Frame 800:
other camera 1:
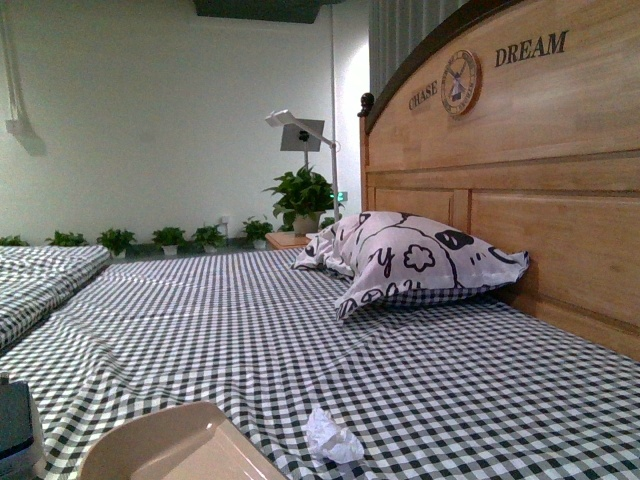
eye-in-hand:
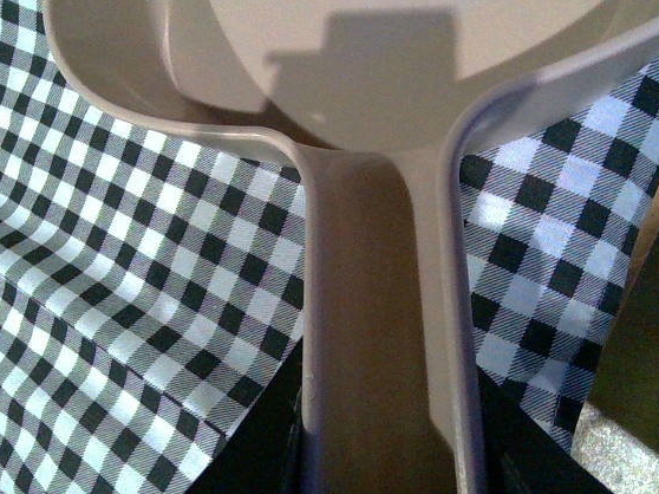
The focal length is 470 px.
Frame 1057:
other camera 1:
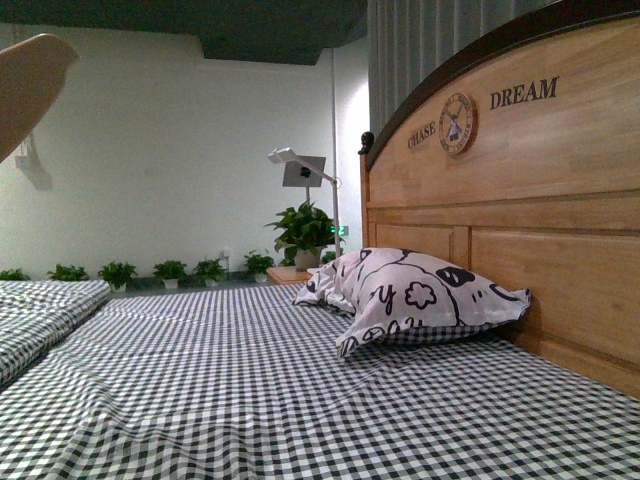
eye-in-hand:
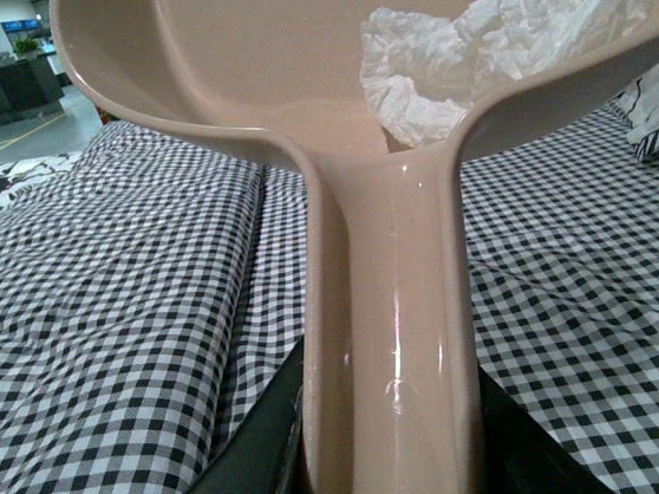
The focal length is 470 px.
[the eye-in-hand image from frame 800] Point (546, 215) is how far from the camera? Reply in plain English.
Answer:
From the lens, point (546, 215) is about 149 mm away.
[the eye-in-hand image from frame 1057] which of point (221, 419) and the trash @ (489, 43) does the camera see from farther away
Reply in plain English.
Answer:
Of the two, point (221, 419) and the trash @ (489, 43), the farther is point (221, 419).
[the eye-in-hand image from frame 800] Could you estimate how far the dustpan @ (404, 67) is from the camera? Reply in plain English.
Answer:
The z-distance from the camera to the dustpan @ (404, 67) is 162 mm.
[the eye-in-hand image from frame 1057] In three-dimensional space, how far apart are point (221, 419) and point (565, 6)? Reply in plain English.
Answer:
The direct distance between point (221, 419) and point (565, 6) works out to 431 mm.
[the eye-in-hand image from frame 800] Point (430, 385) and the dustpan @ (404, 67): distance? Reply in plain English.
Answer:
In the real scene, point (430, 385) and the dustpan @ (404, 67) are separated by 119 mm, point to point.
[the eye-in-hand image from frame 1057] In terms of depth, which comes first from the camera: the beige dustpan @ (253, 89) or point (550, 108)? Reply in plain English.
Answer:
For the beige dustpan @ (253, 89) versus point (550, 108), closer to the camera is point (550, 108).
